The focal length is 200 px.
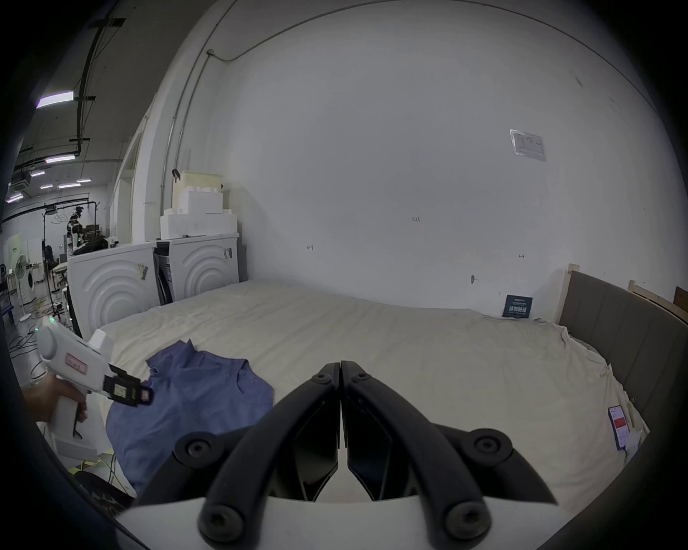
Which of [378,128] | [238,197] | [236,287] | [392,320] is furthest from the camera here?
[238,197]

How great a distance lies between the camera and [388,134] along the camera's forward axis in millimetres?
957

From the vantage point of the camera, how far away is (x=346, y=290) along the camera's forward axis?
1240mm

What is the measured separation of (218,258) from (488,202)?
1686 mm

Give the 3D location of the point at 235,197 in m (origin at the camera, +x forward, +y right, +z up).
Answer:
(1.512, -0.938, 0.670)

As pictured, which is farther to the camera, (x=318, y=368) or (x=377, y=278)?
(x=377, y=278)

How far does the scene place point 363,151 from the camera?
1.03 m

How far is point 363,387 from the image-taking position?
7.7 cm

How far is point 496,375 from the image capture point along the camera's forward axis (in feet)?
1.45

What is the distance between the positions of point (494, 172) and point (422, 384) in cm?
105.0

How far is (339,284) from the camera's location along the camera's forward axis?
4.108 feet

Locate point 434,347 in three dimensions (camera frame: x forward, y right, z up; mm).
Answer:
(624, 307, -246)

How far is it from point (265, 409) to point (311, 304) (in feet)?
2.18

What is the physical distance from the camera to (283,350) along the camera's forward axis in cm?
59.0

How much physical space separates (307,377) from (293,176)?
4.052 ft

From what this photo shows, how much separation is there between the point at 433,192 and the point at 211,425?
123.6cm

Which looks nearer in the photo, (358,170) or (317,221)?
(358,170)

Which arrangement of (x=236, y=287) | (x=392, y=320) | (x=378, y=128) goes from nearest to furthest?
(x=392, y=320) < (x=378, y=128) < (x=236, y=287)

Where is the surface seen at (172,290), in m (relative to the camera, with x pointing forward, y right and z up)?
(0.943, -1.033, -0.088)

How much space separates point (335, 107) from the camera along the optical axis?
1030mm

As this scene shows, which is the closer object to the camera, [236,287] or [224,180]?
[236,287]

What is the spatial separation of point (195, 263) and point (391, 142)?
1.38 meters

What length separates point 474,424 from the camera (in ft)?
0.99
